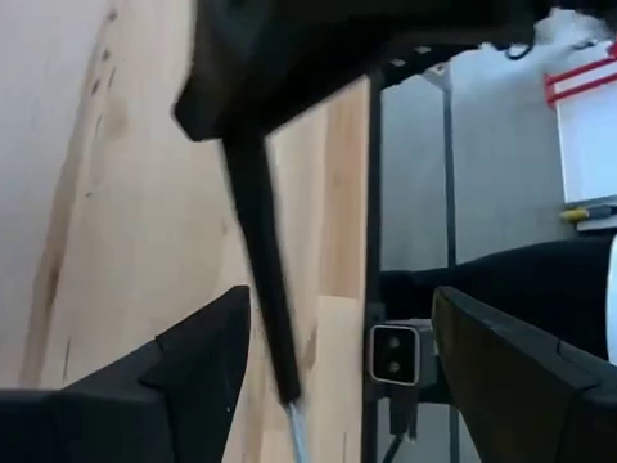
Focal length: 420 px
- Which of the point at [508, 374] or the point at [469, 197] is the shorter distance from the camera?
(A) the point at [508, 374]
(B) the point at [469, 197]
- A
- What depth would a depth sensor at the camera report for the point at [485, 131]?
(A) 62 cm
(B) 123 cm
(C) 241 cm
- C
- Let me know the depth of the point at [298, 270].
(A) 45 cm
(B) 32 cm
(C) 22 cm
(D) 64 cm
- B
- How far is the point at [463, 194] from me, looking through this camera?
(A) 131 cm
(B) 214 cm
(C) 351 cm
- B
